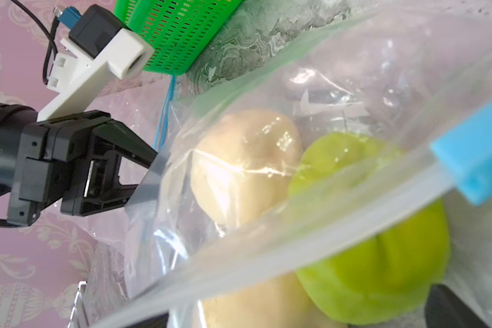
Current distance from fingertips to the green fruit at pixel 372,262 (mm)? 32 millimetres away.
